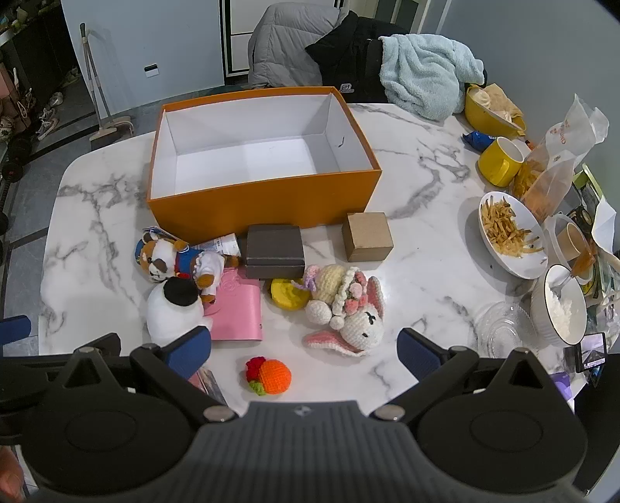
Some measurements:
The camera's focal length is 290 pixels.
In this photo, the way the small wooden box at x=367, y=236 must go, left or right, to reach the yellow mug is right.
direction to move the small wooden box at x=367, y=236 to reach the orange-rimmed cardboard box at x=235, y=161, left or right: left
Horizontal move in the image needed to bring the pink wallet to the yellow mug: right.
